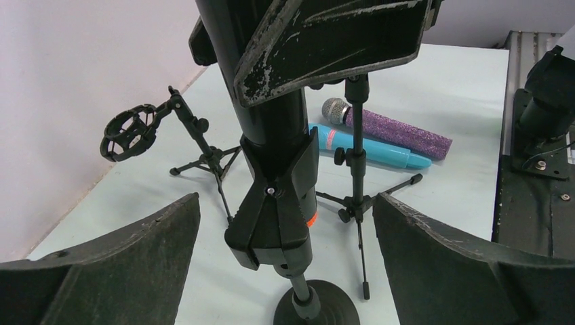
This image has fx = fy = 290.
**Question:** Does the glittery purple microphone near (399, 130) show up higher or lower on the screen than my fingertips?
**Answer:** higher

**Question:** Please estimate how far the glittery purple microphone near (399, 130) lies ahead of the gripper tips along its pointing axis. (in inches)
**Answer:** 11.3 inches

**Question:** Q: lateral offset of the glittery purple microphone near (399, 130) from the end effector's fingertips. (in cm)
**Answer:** 19.3 centimeters to the right

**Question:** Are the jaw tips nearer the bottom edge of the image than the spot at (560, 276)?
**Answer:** no

